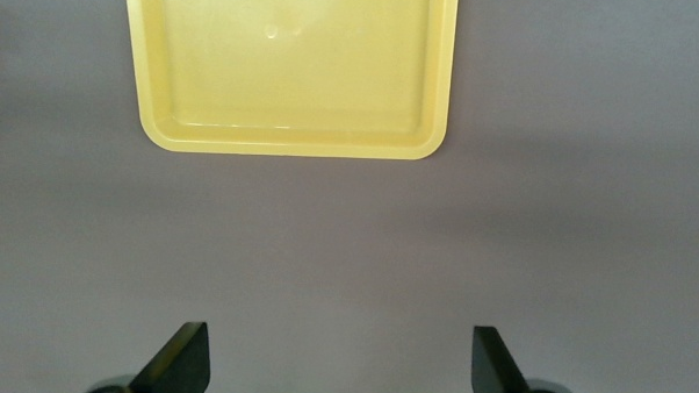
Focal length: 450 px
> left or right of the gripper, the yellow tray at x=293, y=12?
left
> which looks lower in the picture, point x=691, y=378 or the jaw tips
point x=691, y=378
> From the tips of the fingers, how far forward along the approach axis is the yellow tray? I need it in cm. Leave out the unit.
34.4
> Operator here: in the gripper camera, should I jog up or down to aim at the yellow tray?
up
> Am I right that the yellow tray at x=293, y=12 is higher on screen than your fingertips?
yes
